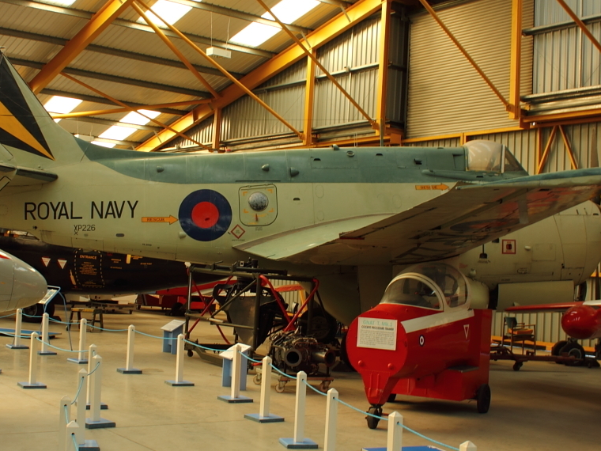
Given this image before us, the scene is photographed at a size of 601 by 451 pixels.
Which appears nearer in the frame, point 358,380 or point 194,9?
point 358,380

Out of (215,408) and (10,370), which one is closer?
(215,408)

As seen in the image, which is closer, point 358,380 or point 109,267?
point 358,380

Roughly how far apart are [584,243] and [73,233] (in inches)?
342

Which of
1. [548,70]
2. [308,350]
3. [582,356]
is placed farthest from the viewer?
[548,70]

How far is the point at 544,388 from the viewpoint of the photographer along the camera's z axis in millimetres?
11097

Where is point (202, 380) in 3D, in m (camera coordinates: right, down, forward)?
(-1.45, 2.30, 9.68)

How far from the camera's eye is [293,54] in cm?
2369

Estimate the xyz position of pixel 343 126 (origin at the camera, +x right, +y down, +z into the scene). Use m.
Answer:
(1.47, -3.36, 22.27)

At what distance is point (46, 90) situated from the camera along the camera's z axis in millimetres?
24323

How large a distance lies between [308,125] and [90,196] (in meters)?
13.0

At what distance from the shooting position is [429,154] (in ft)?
37.3

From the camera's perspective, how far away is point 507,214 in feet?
25.6

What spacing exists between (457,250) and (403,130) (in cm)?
1274

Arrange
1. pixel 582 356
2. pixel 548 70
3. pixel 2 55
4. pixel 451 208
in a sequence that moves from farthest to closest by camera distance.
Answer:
pixel 548 70 > pixel 582 356 > pixel 2 55 > pixel 451 208

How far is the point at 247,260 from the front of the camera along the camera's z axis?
36.7 feet

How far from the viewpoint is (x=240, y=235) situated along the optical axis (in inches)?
434

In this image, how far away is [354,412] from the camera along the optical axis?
316 inches

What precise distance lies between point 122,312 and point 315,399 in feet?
50.1

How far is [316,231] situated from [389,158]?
1.85 metres

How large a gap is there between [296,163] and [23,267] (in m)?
5.68

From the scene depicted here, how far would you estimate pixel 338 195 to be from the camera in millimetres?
11071

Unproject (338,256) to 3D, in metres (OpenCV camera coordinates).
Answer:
(0.59, 0.49, 10.24)
